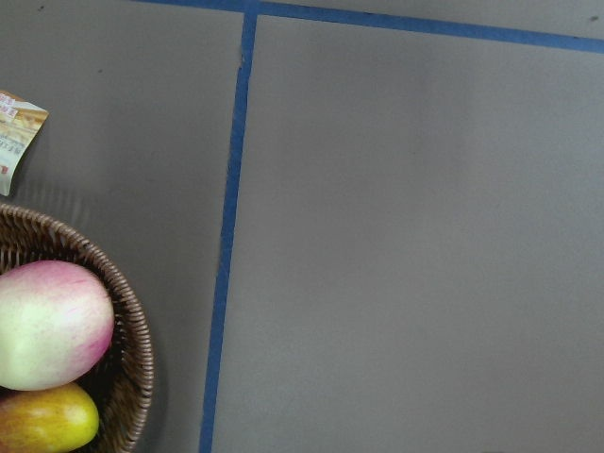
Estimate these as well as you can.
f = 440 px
What depth does the camera see pixel (202,137) at in mm?
~333 mm
the depth at pixel (389,99) in mm?
~331 mm
need distance pixel (389,99) to pixel (511,89)
Report lengths in mm.
~93 mm
Let me know the depth of pixel (464,154). Report lengths in mm.
~333 mm
